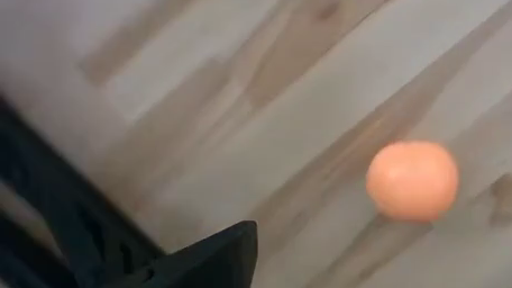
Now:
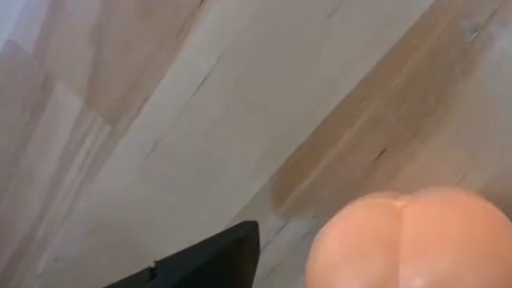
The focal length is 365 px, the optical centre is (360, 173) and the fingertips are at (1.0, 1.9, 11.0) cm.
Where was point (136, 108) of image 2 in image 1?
[270, 98]
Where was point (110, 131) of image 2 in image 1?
[252, 108]
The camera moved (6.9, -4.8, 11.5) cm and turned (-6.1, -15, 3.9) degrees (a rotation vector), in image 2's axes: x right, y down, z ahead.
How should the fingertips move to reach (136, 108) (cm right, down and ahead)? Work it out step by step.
In image 1: (270, 98)
Lens distortion: small
With the camera's turn undone = (270, 98) rotated by (6.1, 15, -3.9) degrees = (360, 62)
Parallax in x = 360 - 136 = 224 px
Pixels from centre = 360 - 360 = 0 px
Depth = (focal length * move right - pixels from centre * move ahead) / parallax = (365 * 6.9 - 0 * 11.5) / 224 = (2518.5 - 0) / 224 = 2518.5 / 224 = 11.2 cm
Right of the camera = (x - centre x) * depth / focal length = (136 - 360) * 11.2 / 365 = -6.9 cm
Down from the camera = (y - centre y) * depth / focal length = (108 - 173) * 11.2 / 365 = -2.0 cm
From the fingertips = (right, down, depth) - fingertips = (-6.9, -2.0, 11.2) - (1.0, 1.9, 11.0) = (-7.9, -3.9, 0.2) cm
Between the fingers? no
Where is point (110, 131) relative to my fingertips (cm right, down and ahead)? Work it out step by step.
In image 1: (252, 108)
Lens distortion: small
With the camera's turn undone = (252, 108) rotated by (6.1, 15, -3.9) degrees = (344, 75)
Parallax in x = 344 - 110 = 234 px
Pixels from centre = 344 - 360 = -16 px
Depth = (focal length * move right - pixels from centre * move ahead) / parallax = (365 * 6.9 - (-16) * 11.5) / 234 = (2518.5 - (-184)) / 234 = 2702.5 / 234 = 11.5 cm
Right of the camera = (x - centre x) * depth / focal length = (110 - 360) * 11.5 / 365 = -7.9 cm
Down from the camera = (y - centre y) * depth / focal length = (131 - 173) * 11.5 / 365 = -1.3 cm
From the fingertips = (right, down, depth) - fingertips = (-7.9, -1.3, 11.5) - (1.0, 1.9, 11.0) = (-8.9, -3.2, 0.5) cm
Between the fingers? no
